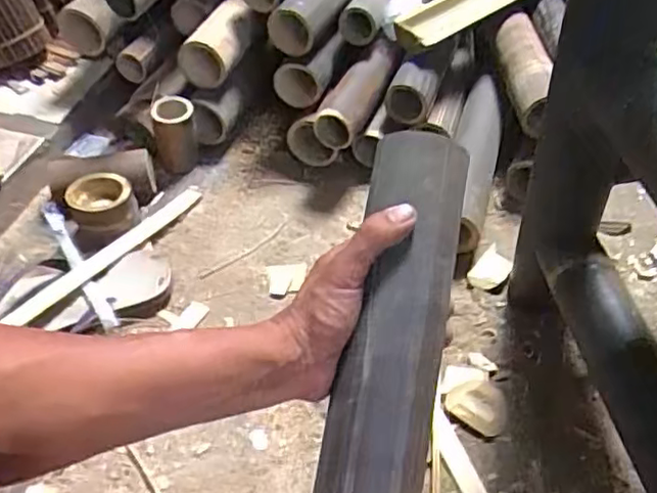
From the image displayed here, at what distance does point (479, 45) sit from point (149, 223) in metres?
0.55

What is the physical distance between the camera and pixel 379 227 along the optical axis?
41.4cm

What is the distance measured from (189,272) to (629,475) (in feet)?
1.74

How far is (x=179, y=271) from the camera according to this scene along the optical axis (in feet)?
2.65

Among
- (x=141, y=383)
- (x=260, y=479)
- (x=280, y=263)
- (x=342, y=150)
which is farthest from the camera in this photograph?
(x=342, y=150)

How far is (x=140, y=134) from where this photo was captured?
0.93 metres

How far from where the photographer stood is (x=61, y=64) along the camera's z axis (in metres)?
1.00

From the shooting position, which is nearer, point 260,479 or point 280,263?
point 260,479

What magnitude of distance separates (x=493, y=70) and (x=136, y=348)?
0.71 m

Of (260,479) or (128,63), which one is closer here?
(260,479)

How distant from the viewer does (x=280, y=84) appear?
2.961 feet

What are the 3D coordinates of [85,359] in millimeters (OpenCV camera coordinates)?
(-134, 62, 368)

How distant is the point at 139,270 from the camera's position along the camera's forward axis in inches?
31.00

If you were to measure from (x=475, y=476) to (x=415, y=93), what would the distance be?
0.47 metres

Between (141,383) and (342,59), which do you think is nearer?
(141,383)

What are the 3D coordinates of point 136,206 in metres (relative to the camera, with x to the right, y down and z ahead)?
(-0.242, -0.051, 0.840)

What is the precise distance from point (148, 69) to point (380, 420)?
0.72 m

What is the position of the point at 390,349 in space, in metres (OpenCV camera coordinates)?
(0.040, 0.065, 0.411)

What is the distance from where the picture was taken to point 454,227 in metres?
0.44

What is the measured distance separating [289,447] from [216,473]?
0.07 meters

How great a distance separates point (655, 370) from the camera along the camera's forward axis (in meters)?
0.63

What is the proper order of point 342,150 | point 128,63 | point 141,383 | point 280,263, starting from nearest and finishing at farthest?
point 141,383 → point 280,263 → point 342,150 → point 128,63

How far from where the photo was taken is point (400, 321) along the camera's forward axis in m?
0.41
